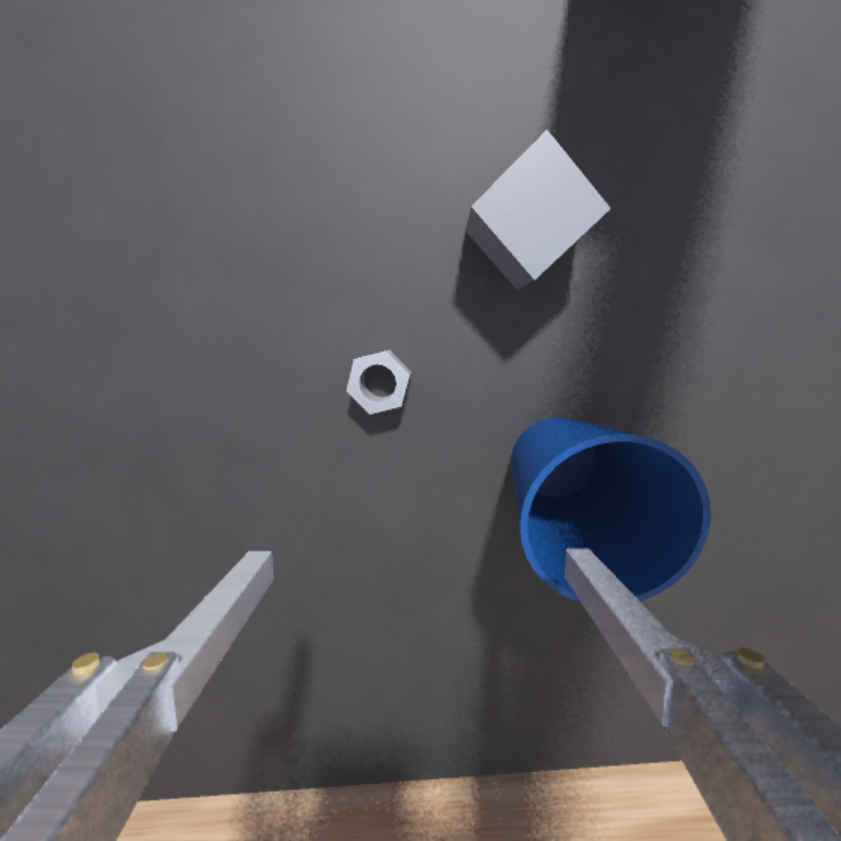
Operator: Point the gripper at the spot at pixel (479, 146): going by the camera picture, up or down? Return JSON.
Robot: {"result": "up"}
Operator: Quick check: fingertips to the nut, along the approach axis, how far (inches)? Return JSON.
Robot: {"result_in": 3.9}
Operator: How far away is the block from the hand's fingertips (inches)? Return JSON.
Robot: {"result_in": 6.2}
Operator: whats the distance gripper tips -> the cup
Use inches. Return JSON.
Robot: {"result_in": 5.1}
